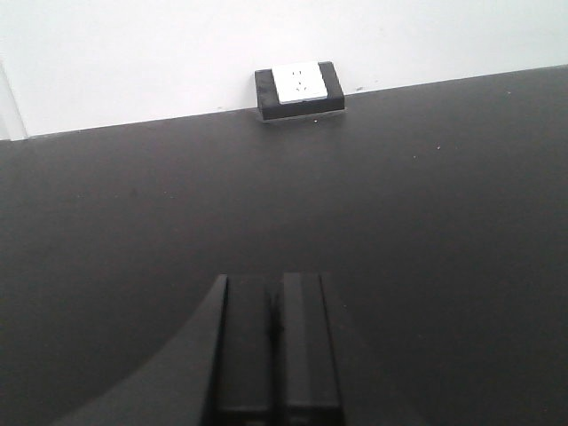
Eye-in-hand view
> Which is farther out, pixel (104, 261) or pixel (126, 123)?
pixel (126, 123)
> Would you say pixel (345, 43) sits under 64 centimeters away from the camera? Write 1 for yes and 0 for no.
0
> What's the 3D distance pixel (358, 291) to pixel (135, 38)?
approx. 61.7 centimeters
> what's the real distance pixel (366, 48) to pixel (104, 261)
approx. 62.1 centimeters
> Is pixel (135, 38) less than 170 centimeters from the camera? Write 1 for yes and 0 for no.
1
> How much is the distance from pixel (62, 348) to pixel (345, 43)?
approx. 69.0 centimeters
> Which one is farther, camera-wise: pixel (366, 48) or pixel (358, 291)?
pixel (366, 48)
